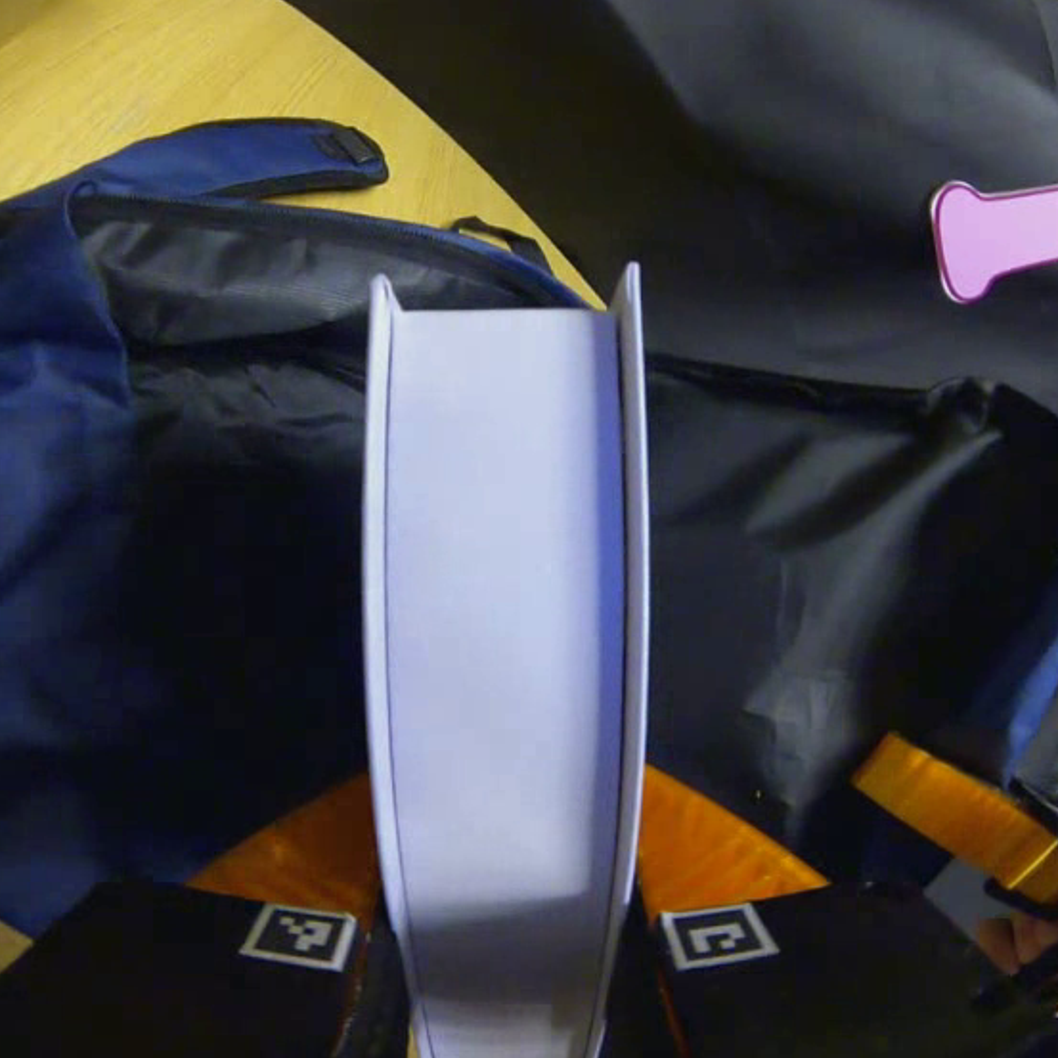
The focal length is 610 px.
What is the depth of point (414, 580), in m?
0.089
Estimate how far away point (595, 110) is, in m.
0.346
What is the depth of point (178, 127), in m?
0.192
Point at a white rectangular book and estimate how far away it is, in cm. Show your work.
Position in the image: (506, 653)
Endpoints: (366, 673), (647, 673)
Size in pixels = 647 − 366 = 281 px
Real size ≈ 4.3 cm
Distance = focal length × real size ÷ size in pixels = 610 × 4.3 ÷ 281 = 9.3 cm
